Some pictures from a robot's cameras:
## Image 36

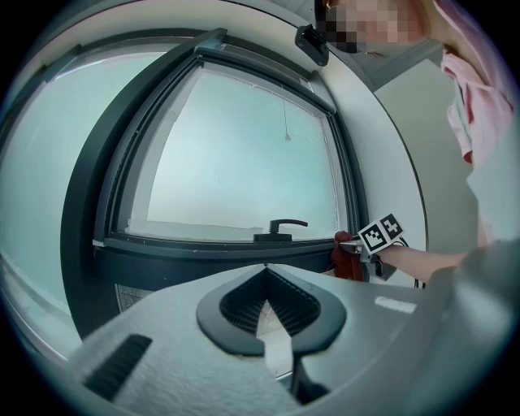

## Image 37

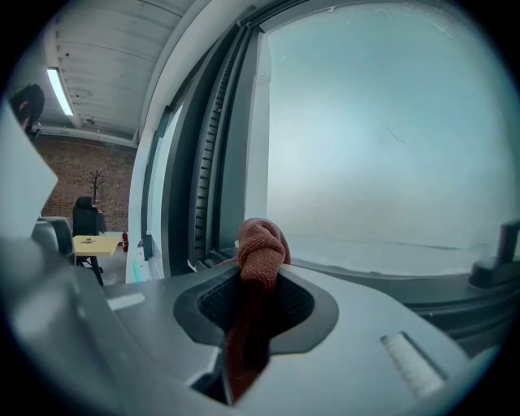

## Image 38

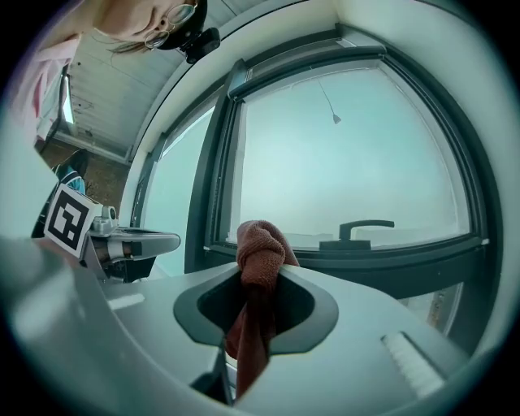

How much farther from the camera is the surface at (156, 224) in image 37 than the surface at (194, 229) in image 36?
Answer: 66.4cm
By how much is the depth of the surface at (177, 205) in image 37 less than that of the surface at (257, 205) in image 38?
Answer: 25.5cm
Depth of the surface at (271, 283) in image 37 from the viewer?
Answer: about 7.7cm
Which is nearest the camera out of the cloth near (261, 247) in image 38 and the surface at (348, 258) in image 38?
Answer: the cloth near (261, 247) in image 38
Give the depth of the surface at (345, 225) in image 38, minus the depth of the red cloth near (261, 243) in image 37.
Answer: 16.1cm
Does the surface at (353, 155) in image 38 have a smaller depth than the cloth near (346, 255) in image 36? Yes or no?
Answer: yes
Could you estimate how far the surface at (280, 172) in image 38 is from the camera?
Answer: about 40.2cm
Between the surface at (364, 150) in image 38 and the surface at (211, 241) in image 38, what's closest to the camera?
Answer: the surface at (364, 150) in image 38
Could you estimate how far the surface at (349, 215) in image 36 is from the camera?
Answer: about 49.5cm
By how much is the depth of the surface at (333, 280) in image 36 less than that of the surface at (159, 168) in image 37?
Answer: 101.8cm
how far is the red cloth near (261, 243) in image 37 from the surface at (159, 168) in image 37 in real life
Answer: about 155.8cm
